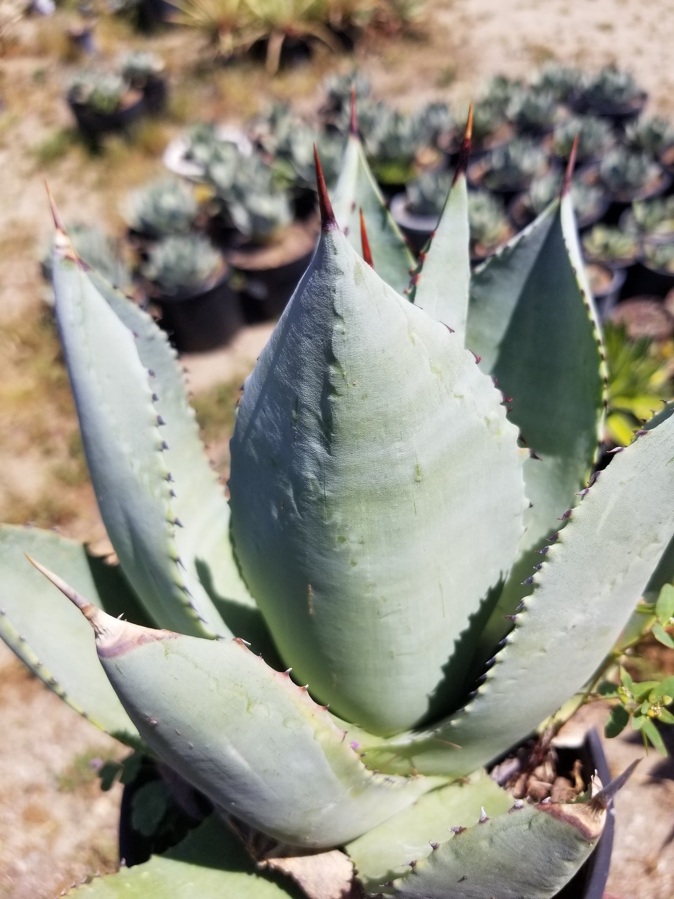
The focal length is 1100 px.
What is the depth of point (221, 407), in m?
1.654
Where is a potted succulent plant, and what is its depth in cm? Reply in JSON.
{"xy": [266, 238], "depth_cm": 179.4}
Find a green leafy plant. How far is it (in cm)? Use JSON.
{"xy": [183, 264], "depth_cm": 168.1}
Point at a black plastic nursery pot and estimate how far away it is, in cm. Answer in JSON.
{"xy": [201, 317], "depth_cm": 172.6}
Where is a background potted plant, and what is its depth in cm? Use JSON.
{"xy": [191, 292], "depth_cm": 169.7}
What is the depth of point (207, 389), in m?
1.698
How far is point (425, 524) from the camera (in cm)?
84.4
